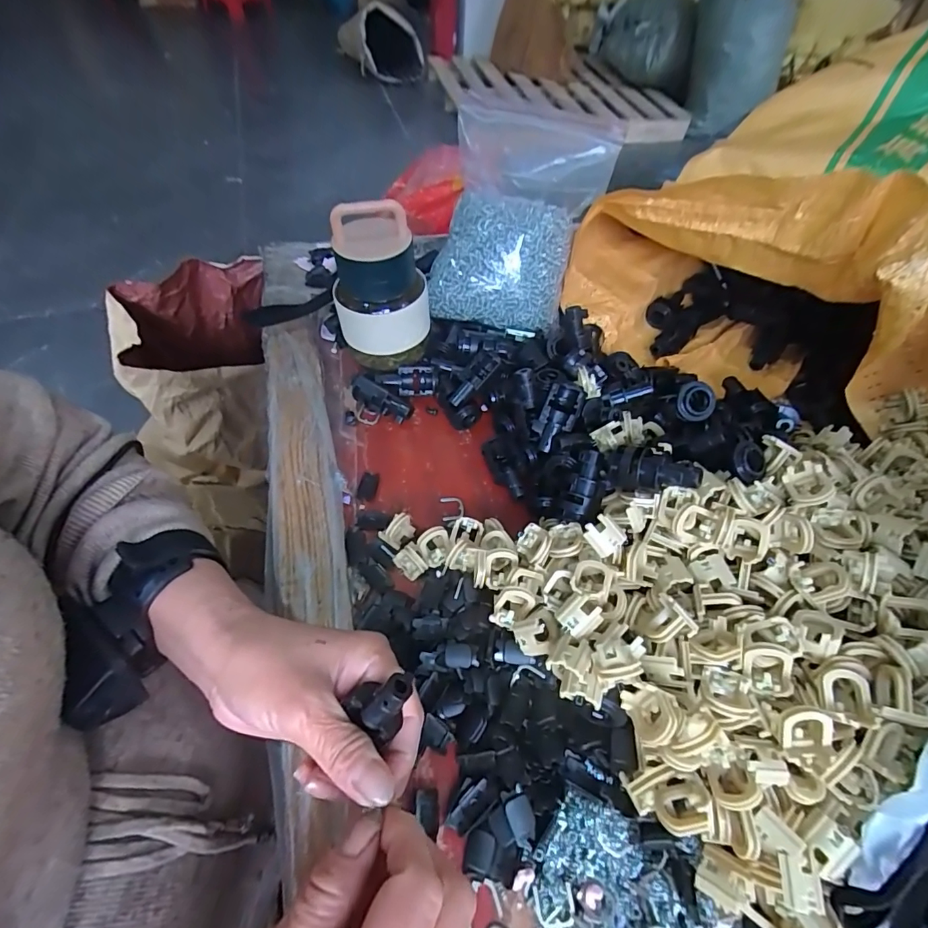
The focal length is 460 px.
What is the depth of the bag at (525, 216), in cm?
42.6
